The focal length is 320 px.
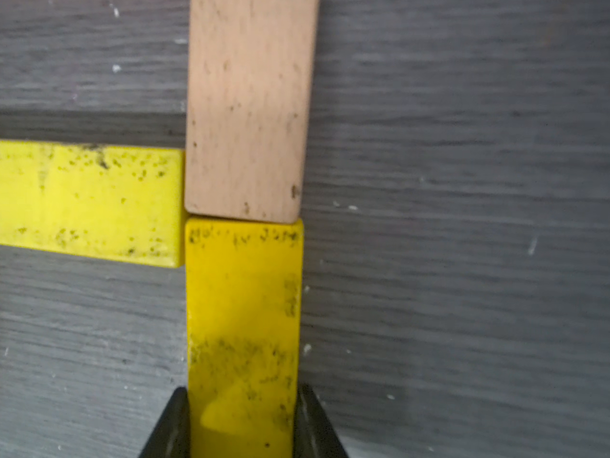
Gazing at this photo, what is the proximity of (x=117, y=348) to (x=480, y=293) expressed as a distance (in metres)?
0.112

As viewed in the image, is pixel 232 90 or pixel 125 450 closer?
pixel 232 90

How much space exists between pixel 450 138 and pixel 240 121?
0.169 ft

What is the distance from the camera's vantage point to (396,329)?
9.6 centimetres

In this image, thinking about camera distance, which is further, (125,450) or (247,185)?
(125,450)

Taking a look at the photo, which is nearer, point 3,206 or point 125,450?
point 3,206

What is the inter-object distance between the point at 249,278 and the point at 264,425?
3.7 centimetres

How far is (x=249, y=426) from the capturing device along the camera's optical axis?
3.36 inches

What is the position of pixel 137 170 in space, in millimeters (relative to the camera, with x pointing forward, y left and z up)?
(77, 44, 14)

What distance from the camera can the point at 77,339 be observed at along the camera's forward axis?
10.3cm

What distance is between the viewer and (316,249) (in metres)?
0.093

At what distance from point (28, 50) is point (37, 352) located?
9.8 centimetres

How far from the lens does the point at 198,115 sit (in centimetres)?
7.4

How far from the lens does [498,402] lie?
0.098 meters

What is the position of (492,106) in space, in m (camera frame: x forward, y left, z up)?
(0.084, -0.043, 0.027)

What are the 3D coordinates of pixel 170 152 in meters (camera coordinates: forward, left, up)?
(0.076, 0.034, 0.018)

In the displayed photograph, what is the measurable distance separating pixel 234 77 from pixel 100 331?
9.1cm

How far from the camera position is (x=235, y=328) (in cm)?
8.1

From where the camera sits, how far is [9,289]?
0.101 metres

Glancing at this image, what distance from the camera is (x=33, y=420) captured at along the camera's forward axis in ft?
0.364

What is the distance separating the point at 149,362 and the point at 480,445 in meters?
0.101
